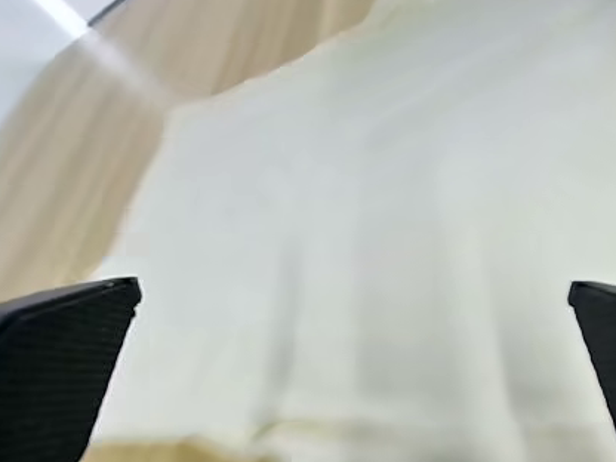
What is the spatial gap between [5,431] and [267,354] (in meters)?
0.152

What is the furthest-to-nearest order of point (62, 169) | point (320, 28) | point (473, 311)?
point (62, 169) > point (320, 28) > point (473, 311)

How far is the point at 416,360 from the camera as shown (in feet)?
0.546

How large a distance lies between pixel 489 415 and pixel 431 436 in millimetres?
21

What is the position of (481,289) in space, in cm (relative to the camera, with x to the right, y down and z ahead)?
(6.7, 2.3, 16.7)

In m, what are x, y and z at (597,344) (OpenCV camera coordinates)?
(0.057, 0.022, 0.083)

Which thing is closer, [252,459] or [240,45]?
[252,459]

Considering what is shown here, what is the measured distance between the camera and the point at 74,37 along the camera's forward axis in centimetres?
88.4

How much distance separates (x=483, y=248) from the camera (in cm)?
17.7

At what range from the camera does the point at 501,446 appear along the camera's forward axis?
13.5 centimetres

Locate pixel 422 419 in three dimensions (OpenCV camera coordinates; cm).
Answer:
(4.1, 6.7, 15.4)

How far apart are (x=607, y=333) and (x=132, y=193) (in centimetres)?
37.9

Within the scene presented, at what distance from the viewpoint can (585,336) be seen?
0.086m

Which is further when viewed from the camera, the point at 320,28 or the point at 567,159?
the point at 320,28

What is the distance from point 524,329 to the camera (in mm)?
150

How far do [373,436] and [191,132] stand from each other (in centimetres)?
30.4

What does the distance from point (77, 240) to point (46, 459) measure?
37.2 centimetres

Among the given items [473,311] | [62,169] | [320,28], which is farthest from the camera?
[62,169]

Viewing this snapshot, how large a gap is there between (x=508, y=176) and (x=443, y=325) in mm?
73

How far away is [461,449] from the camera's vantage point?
14.2 centimetres

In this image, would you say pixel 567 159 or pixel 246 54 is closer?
pixel 567 159

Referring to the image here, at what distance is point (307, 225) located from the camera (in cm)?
24.4

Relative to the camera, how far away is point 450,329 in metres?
0.165
